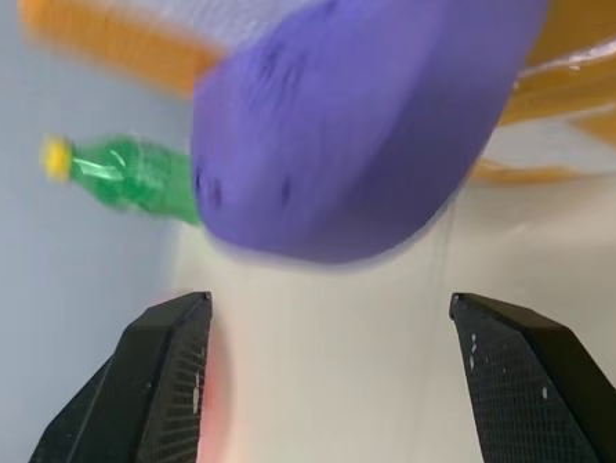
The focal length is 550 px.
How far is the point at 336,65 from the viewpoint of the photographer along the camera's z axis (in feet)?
0.315

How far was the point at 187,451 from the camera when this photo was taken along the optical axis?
3.11 inches

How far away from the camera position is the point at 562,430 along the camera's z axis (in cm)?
6.7

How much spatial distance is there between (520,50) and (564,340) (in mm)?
44

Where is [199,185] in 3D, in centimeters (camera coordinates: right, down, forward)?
(-2.6, -1.1, 13.3)

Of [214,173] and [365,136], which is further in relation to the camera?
[214,173]

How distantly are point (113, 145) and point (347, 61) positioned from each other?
14.59 inches

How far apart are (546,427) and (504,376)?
13 millimetres

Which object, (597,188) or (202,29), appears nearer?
(202,29)

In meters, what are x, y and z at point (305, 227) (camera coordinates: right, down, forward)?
(0.000, -0.001, 0.098)

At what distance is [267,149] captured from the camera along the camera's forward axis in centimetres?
11.2

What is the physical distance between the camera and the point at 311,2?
0.105 meters

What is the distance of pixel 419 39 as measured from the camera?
3.21 inches

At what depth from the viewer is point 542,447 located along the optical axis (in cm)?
7.1

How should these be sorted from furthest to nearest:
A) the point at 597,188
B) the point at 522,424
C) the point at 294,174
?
the point at 597,188, the point at 294,174, the point at 522,424

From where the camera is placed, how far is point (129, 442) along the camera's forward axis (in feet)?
0.195

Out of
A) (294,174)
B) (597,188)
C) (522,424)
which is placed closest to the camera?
(522,424)

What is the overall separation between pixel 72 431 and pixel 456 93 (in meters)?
0.070

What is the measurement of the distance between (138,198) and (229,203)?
333 millimetres

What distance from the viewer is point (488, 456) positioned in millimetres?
88

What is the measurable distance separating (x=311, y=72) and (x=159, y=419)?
0.067m

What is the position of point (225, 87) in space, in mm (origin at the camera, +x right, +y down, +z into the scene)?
(-19, -34, 129)

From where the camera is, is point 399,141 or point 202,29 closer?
point 399,141
